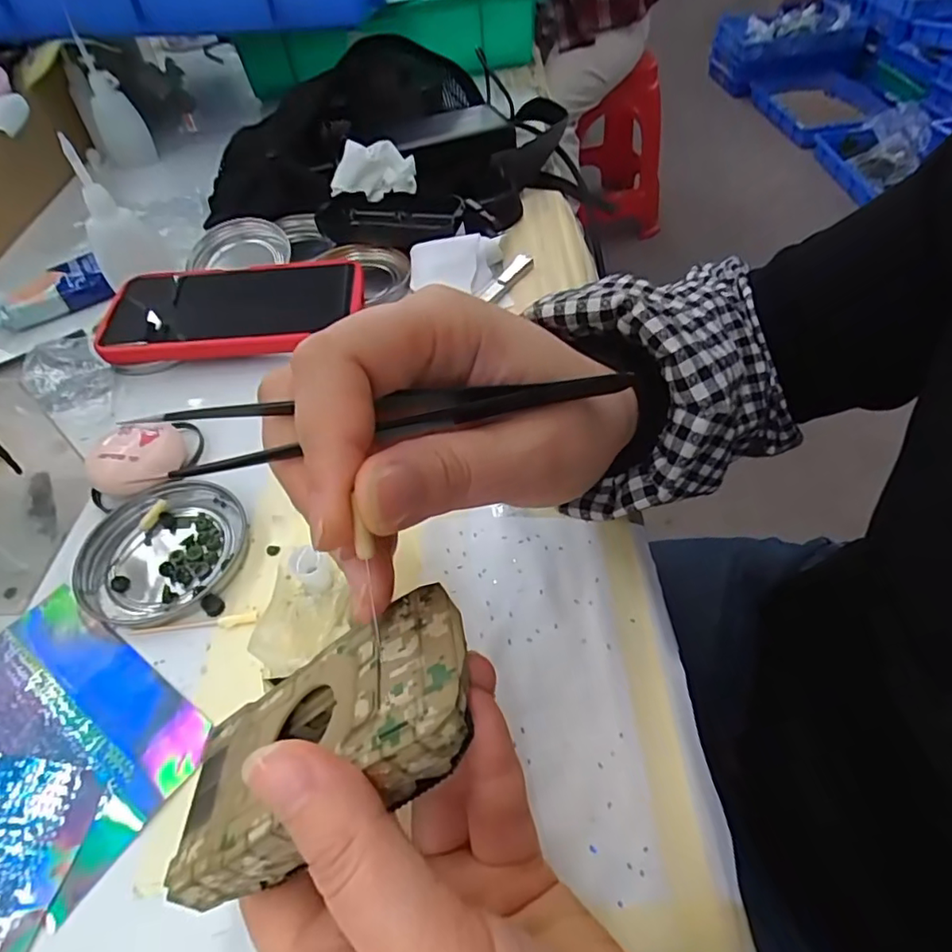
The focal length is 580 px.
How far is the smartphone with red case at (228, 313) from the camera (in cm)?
38.8
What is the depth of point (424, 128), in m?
0.465
